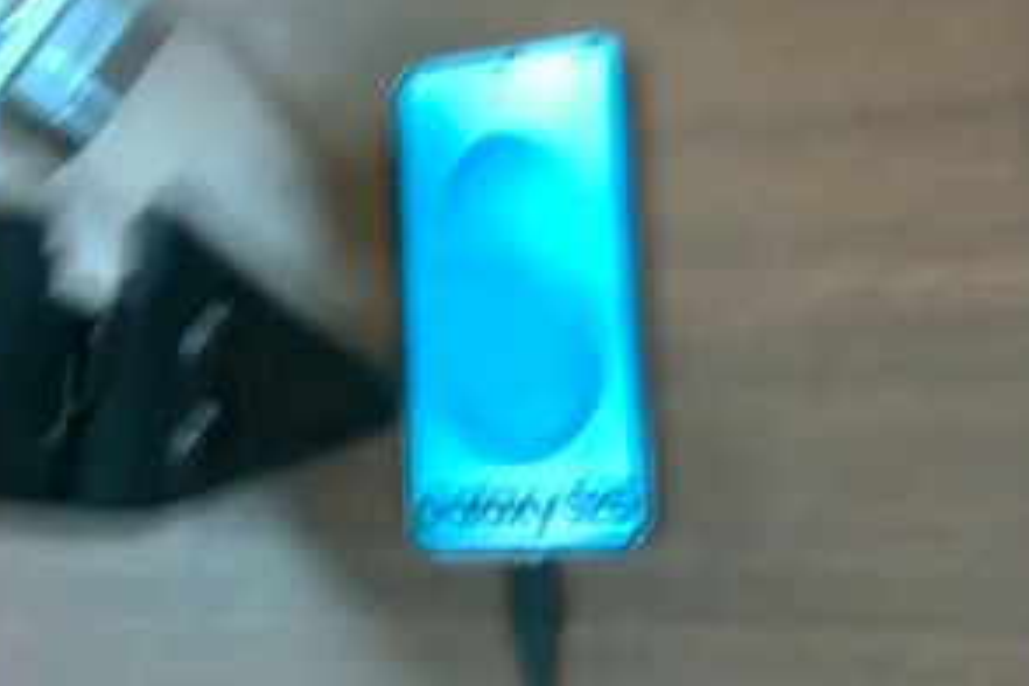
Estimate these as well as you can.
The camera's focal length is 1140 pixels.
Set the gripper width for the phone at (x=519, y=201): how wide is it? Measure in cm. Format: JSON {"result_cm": 7.0}
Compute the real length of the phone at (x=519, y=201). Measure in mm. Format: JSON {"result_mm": 147}
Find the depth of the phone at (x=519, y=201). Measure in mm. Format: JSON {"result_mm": 332}
